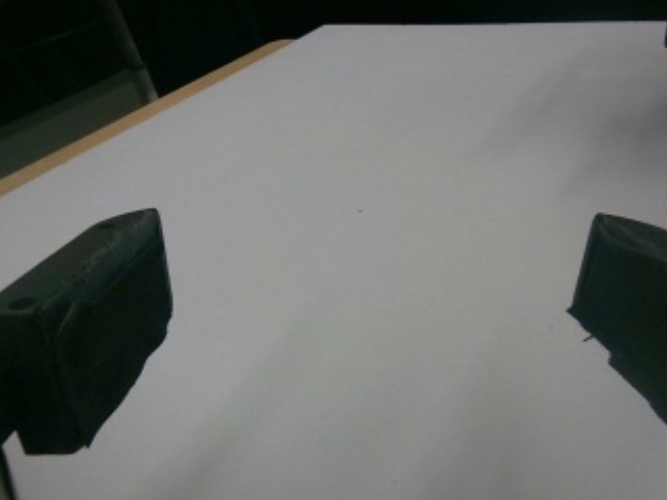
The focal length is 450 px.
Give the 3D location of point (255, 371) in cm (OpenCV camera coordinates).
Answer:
(-3.4, 5.2, 19.5)

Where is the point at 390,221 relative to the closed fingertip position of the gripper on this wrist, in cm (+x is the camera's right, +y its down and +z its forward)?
(2.2, -1.8, 15.0)

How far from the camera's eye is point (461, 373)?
177 millimetres

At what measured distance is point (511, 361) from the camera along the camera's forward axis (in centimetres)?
17.7

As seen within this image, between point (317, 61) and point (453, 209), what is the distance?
33.1 centimetres

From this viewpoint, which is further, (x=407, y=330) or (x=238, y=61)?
(x=238, y=61)

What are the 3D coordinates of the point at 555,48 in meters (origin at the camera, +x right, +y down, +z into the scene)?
(0.214, -0.194, 0.430)

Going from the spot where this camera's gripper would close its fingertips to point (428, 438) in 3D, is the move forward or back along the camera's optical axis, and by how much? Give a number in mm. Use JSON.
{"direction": "forward", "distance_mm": 48}

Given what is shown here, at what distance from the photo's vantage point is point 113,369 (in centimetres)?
7.5

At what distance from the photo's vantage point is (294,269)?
242 millimetres

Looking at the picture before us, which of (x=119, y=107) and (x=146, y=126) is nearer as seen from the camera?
(x=146, y=126)

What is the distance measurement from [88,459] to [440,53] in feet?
1.523

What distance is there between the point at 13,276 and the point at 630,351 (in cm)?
32.4

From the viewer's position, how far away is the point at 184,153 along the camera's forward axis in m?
0.383

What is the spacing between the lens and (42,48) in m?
1.581

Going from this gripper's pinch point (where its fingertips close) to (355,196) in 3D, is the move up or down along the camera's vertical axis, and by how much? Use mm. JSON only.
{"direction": "up", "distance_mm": 36}

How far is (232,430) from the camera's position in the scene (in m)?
0.175

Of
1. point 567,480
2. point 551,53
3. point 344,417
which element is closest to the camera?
point 567,480

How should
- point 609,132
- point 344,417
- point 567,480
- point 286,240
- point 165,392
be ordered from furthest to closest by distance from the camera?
point 609,132 > point 286,240 > point 165,392 > point 344,417 > point 567,480

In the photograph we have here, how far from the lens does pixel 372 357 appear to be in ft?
0.624

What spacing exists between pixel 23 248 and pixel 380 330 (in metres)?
0.256

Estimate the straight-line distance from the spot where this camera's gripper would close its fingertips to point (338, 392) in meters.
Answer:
0.088

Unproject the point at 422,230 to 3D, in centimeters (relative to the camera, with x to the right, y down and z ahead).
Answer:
(4.9, -1.1, 25.0)

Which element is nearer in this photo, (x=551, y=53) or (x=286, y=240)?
(x=286, y=240)

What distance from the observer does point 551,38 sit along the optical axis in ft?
1.482

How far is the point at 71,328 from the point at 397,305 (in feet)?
0.527

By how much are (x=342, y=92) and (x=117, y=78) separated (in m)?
1.596
